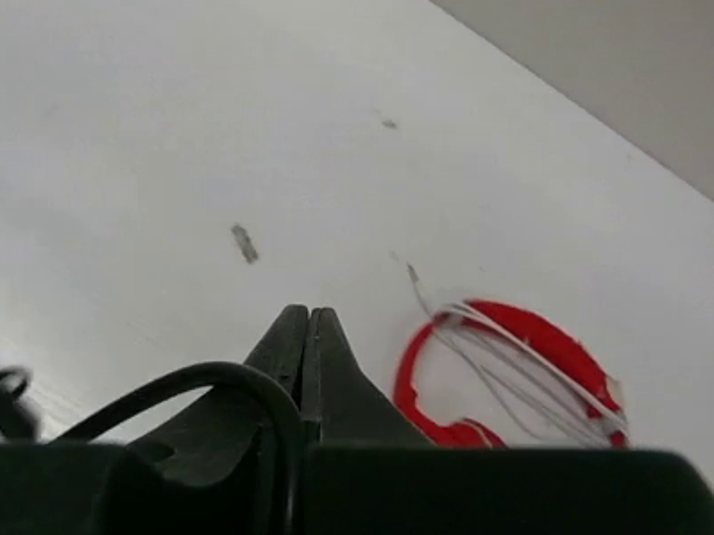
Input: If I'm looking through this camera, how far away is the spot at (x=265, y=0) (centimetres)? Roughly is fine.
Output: Looks like 60 cm.
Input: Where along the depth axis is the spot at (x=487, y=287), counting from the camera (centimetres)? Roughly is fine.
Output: Its depth is about 56 cm.
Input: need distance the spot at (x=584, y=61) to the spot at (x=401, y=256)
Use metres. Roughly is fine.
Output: Roughly 0.25 m in a straight line.
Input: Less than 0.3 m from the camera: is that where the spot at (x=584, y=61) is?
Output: no
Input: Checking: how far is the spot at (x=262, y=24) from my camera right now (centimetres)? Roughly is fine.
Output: It's about 59 cm away.
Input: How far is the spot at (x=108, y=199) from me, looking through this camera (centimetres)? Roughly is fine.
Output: 49 cm, roughly.
